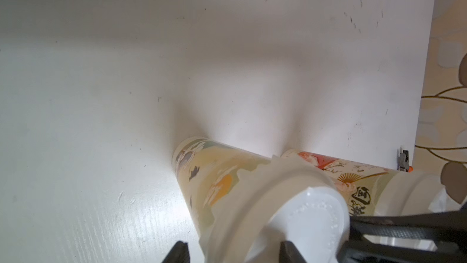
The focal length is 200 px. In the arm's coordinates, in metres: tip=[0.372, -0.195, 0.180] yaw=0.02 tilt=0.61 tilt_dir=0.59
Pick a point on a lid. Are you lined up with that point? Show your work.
Lid: pixel (285, 202)
Spot straight below the gripper: (234, 252)
Offset right in the image ~ 0.024 m
Offset up in the image ~ 0.022 m
Image right, in the arm's axes = (cos(yaw), sin(yaw)) = (cos(0.02), sin(0.02)) = (1.000, 0.020)
Image up, in the arm's axes = (-sin(yaw), cos(yaw)) = (-0.020, 1.000)
Move = offset right * image right + offset up * image up = 0.024 * (1.000, 0.020) + 0.022 * (-0.020, 1.000) = (0.024, 0.022) m
Goal = tip + move = (0.372, -0.195) + (0.024, 0.022) = (0.396, -0.173) m
Length of the move = sqrt(0.024**2 + 0.022**2) = 0.033 m
Lined up (within 0.02 m)? 0.033 >= 0.02, so no
